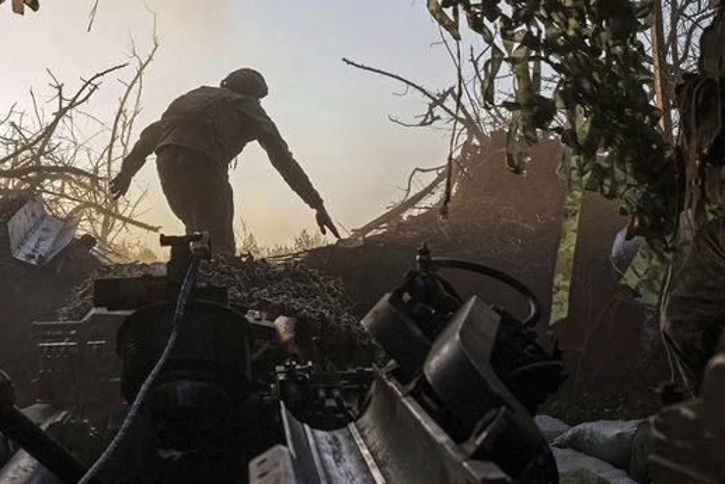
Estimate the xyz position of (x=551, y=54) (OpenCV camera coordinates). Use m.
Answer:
(0.72, -0.73, 3.89)

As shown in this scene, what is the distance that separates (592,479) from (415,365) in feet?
6.73

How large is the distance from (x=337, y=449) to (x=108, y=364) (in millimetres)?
1968

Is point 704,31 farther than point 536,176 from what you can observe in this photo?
No

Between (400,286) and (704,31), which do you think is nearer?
(704,31)

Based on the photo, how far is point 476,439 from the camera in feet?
7.27

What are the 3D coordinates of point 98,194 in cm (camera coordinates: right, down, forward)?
(-303, -54, 1108)

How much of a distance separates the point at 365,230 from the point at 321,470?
344 inches

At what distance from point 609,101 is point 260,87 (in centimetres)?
616

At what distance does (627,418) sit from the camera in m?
7.42

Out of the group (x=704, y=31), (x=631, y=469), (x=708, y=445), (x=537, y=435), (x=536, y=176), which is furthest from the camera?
(x=536, y=176)

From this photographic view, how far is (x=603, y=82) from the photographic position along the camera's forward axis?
12.5 feet

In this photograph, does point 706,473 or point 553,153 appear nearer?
point 706,473

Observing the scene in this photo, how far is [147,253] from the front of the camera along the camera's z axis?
42.3ft

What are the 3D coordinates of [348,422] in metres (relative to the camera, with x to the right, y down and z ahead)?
(-0.06, 0.59, 3.34)

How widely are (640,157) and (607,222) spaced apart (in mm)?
6317

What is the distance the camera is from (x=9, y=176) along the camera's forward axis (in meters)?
10.1

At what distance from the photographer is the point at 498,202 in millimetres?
11720

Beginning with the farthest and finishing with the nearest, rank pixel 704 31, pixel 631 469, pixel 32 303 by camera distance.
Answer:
pixel 32 303 → pixel 631 469 → pixel 704 31

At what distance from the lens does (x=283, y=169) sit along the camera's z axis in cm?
914

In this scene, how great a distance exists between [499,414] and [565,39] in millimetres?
2061

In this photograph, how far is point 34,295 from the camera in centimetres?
889

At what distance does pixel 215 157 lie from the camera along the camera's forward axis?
29.5ft
